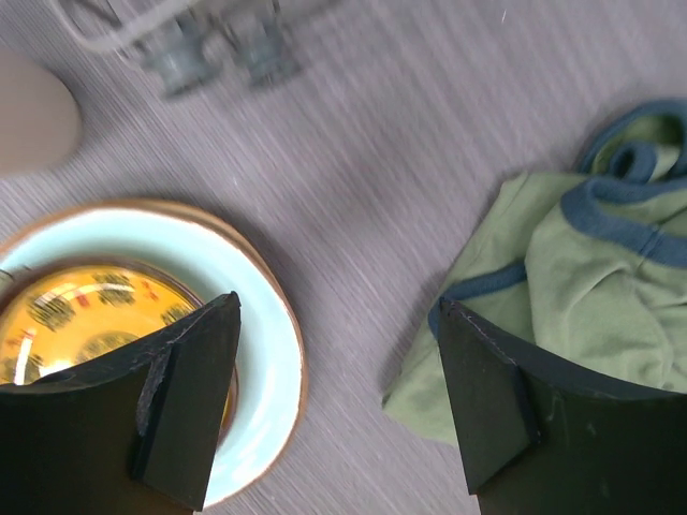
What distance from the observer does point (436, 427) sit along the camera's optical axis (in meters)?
0.268

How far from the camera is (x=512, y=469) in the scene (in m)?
0.084

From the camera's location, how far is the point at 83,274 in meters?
0.235

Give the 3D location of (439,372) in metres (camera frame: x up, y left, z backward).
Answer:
(-0.071, -0.058, -0.256)

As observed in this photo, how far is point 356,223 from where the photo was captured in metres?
0.265

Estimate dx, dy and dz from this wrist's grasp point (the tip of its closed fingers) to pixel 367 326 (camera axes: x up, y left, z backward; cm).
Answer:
(-2.8, -1.8, -13.0)

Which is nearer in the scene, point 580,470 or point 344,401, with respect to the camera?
point 580,470

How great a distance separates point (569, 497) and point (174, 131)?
0.255 metres

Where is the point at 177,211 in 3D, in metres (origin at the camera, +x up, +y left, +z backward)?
(0.025, 0.092, -0.230)

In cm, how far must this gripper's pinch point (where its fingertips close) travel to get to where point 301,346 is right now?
10.4

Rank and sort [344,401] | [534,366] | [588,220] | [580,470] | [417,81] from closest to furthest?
1. [580,470]
2. [534,366]
3. [588,220]
4. [417,81]
5. [344,401]

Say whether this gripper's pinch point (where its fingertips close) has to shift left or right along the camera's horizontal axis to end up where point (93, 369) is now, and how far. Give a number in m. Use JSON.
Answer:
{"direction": "left", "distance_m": 0.046}

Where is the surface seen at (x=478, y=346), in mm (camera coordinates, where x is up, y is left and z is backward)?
(-22, -33, -104)

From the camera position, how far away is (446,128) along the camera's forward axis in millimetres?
254

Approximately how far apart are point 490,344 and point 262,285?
15.9 cm

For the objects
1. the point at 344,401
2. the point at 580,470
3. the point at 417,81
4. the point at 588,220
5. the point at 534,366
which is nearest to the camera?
the point at 580,470

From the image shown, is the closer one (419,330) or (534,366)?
(534,366)

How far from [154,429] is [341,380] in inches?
8.39

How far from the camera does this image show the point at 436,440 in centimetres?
30.0

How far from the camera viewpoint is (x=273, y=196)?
259 millimetres

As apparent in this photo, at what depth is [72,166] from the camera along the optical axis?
25.1 centimetres

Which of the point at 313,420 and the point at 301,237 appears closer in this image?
the point at 301,237

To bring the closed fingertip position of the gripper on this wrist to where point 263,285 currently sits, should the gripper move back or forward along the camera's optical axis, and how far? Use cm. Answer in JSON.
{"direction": "forward", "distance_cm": 8.6}

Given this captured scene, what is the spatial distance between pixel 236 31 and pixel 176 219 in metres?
0.113

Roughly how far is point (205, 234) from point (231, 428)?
118mm

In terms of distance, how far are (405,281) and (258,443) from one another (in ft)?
0.445

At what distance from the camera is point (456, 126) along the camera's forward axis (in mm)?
254
